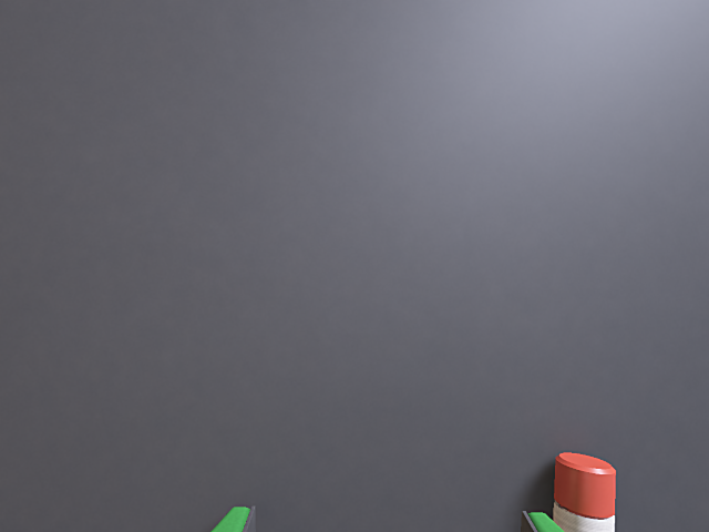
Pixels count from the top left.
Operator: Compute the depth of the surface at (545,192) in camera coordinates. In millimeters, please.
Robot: I'd say 136mm.
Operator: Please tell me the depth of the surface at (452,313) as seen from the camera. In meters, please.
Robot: Roughly 0.128m.
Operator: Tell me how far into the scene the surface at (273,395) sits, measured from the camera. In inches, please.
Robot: Approximately 4.7in.
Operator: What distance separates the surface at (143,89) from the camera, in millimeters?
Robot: Depth: 123mm.
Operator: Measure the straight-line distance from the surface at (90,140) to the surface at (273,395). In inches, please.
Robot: Around 3.5in, point to point.
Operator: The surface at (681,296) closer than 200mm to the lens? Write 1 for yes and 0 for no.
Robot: 1
